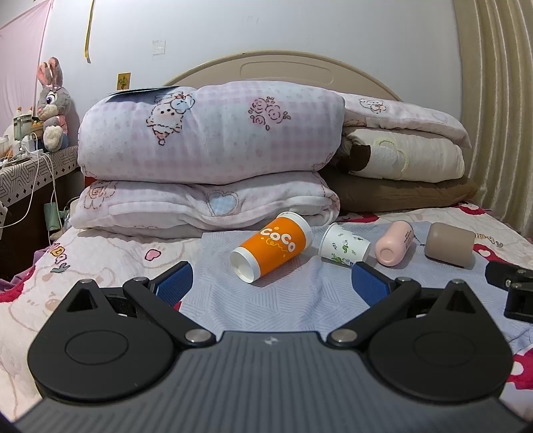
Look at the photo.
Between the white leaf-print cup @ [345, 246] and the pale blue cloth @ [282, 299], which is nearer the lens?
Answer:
pale blue cloth
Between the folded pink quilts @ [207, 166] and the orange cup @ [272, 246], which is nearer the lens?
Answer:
orange cup
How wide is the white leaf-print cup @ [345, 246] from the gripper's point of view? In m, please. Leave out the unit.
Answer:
0.059
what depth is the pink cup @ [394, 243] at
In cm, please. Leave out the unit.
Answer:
40.5
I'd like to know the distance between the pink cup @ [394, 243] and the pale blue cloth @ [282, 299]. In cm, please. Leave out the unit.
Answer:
22.4
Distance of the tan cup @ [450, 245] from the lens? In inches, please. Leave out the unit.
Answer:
15.4
